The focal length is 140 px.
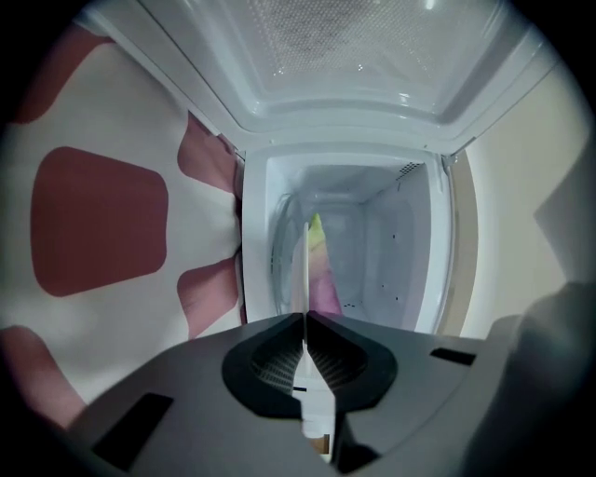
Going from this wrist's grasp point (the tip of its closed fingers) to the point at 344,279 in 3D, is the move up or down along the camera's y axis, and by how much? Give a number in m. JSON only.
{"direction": "down", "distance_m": 0.056}

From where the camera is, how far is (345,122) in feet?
0.307

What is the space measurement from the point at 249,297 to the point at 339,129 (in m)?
0.194

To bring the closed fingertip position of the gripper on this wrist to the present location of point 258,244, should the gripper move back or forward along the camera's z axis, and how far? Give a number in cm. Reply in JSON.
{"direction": "forward", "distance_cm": 3.6}

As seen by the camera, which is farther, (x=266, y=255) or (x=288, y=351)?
(x=266, y=255)

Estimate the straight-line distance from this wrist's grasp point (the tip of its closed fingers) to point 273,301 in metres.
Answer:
0.068

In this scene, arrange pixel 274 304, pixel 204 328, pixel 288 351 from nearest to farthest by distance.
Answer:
pixel 288 351 → pixel 204 328 → pixel 274 304

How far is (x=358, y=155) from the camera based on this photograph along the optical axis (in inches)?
5.03

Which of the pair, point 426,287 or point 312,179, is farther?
point 312,179

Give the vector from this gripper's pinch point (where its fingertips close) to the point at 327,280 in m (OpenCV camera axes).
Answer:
(0.019, -0.015, 0.025)

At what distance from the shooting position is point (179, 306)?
84 millimetres

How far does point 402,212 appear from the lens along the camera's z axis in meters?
0.183

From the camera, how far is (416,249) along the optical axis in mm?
147

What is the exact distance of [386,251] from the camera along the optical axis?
257mm

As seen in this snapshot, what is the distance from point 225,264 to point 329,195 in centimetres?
29.0

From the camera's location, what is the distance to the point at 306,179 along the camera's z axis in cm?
25.4

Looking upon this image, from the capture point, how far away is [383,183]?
0.210 metres

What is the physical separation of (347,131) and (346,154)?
2.7cm

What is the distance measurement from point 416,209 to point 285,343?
7.91 inches

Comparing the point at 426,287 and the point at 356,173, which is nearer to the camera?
the point at 426,287

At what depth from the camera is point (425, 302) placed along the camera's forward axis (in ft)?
0.403

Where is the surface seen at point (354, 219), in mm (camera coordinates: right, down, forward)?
(151, -63, 373)

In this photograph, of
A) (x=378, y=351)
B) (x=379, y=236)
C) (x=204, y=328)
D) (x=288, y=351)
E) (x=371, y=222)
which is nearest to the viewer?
(x=378, y=351)

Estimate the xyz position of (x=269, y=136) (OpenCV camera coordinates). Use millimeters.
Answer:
(-28, -100, 112)

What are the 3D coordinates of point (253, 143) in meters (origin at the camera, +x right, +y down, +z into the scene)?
(-0.046, -0.099, 0.121)

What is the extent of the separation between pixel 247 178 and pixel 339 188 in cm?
23.0

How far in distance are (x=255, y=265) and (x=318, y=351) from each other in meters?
0.102
